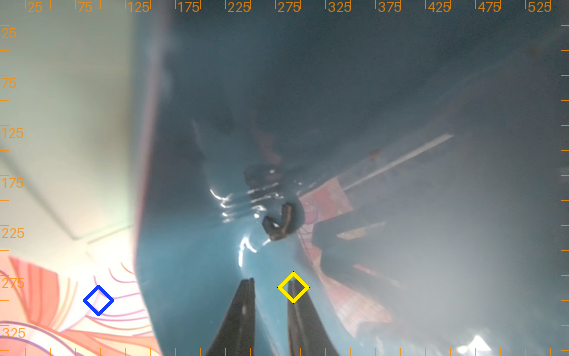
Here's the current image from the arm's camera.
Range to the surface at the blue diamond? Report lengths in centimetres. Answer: 43.6 centimetres
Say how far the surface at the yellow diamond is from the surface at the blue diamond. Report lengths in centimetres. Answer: 56.9 centimetres
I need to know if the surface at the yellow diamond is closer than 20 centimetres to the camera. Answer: yes
